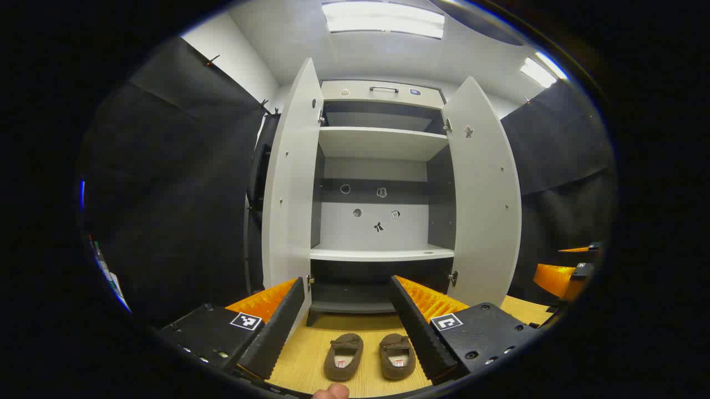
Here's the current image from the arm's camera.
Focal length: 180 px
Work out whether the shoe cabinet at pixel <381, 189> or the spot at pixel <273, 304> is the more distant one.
shoe cabinet at pixel <381, 189>

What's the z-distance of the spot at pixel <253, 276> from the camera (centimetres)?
86.6

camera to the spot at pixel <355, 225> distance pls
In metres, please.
0.806

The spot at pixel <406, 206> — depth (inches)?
32.0

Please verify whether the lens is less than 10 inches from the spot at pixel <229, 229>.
No.

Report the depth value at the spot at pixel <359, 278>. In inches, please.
29.2

